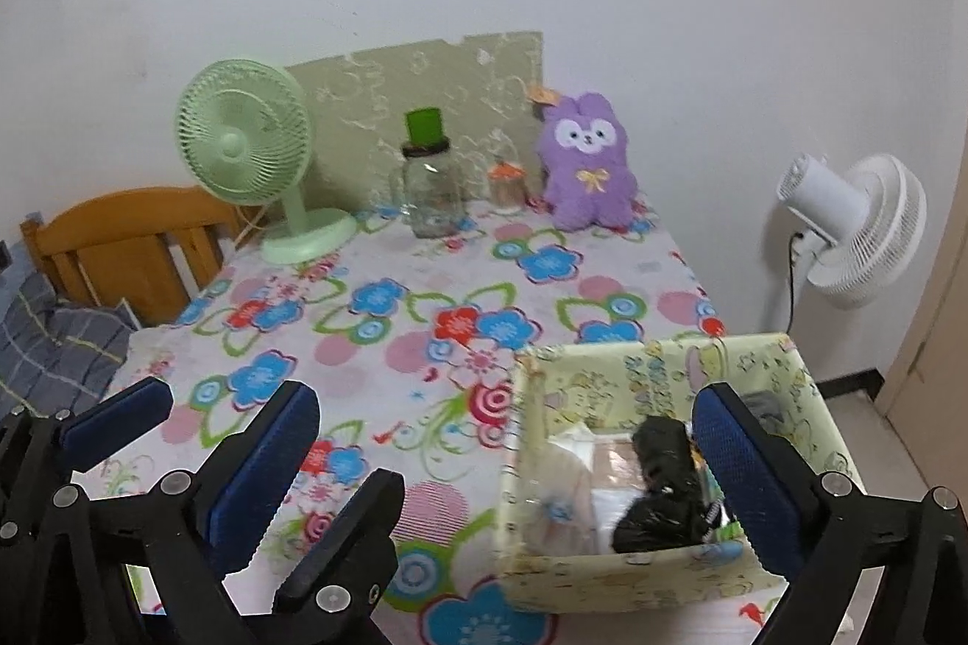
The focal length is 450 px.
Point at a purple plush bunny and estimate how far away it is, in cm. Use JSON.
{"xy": [589, 168], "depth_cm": 62.8}
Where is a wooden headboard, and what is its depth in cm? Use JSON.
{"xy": [132, 247], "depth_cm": 79.7}
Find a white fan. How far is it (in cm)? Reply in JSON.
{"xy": [855, 224], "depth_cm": 57.8}
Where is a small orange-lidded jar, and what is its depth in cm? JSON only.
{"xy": [508, 188], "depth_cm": 69.1}
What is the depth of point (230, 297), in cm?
56.6
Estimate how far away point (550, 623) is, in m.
0.207
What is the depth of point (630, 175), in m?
0.648
